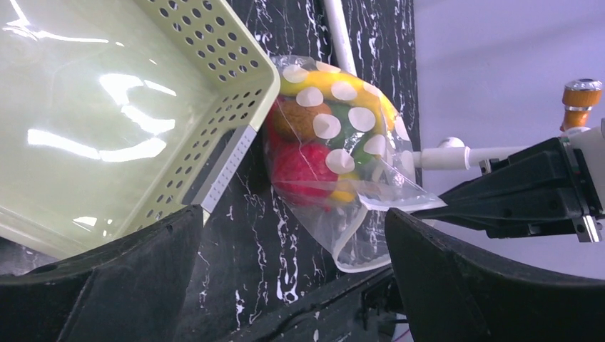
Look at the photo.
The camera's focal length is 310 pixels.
point 93,37 vs point 489,226 farther: point 489,226
point 203,170 vs point 348,167 farther: point 348,167
point 471,268 vs point 284,41 farther: point 284,41
3D distance between point 203,170 and point 278,301 (m): 0.224
distance between point 471,268 and point 489,226 (m): 0.249
point 278,301 distance to camera (m): 0.392
Distance (point 284,41, point 348,167) (m): 0.220
